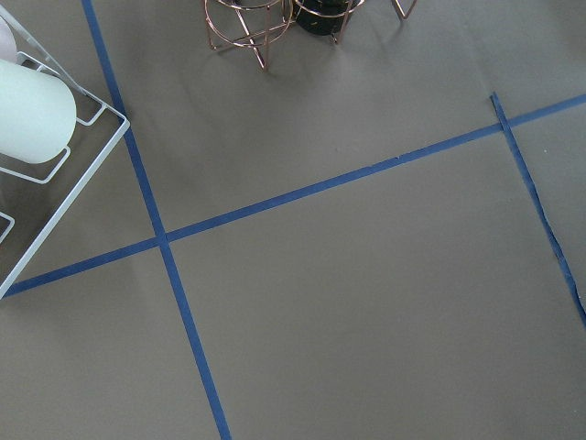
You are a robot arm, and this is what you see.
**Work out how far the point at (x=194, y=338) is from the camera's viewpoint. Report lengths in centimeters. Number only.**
42.8

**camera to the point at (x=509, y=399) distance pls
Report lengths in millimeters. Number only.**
448

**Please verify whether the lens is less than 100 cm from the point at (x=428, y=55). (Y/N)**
Y

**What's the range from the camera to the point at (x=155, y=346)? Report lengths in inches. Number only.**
16.7

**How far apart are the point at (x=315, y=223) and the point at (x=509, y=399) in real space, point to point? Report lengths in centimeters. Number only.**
27.7

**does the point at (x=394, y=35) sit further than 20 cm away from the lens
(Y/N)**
Y

